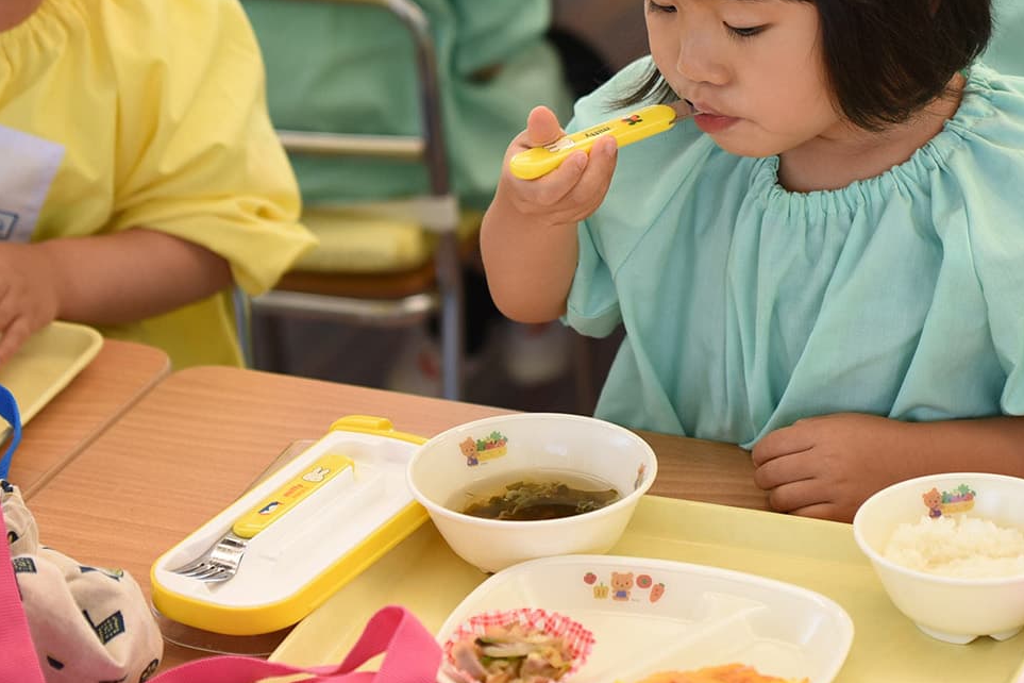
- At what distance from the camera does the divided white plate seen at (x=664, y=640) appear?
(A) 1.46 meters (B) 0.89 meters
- (A)
